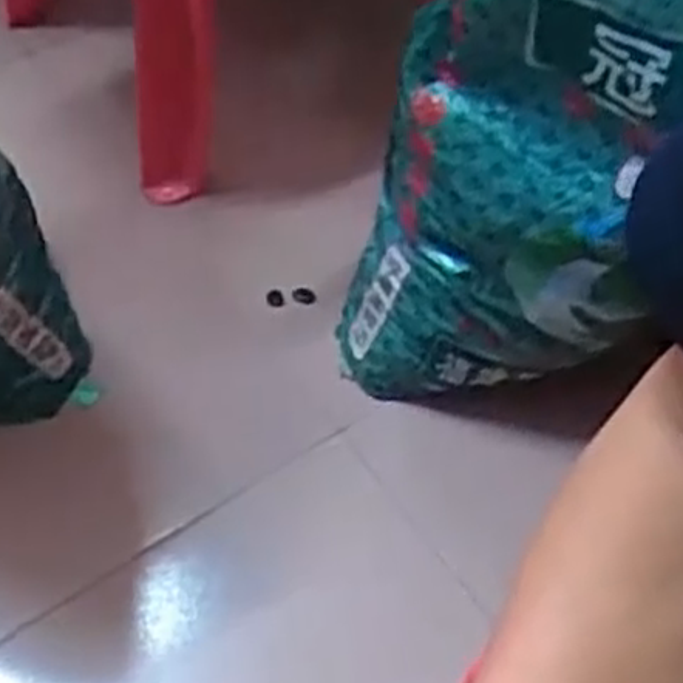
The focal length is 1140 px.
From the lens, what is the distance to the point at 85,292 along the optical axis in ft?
3.43

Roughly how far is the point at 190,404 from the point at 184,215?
0.18 metres

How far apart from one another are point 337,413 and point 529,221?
1.237ft

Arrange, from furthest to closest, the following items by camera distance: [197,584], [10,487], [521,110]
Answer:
[10,487] → [197,584] → [521,110]

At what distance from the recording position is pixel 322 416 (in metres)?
1.17

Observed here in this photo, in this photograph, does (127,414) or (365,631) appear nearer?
(365,631)

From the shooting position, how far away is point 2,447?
41.47 inches

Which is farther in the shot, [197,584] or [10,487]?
[10,487]

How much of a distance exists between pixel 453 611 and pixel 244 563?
0.18 metres

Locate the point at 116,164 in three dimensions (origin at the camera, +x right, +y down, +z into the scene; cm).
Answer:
(-27.6, -21.8, 142.7)

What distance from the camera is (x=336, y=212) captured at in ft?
3.79

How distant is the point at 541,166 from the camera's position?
85.2 cm

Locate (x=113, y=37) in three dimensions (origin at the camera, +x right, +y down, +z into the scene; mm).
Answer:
(-255, -340, 1296)

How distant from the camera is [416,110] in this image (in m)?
0.89

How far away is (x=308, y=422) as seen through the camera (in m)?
1.17

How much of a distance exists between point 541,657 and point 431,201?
0.57 metres

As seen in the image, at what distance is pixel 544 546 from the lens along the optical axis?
410 mm

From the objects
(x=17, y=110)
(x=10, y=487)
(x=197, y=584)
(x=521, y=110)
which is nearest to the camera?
(x=521, y=110)

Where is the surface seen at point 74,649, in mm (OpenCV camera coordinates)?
(-213, 247, 930)

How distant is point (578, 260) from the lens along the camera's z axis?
0.87 metres

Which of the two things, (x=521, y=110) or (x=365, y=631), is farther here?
(x=365, y=631)

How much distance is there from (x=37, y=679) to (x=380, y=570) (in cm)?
28.5

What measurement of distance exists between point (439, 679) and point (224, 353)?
14.91 inches
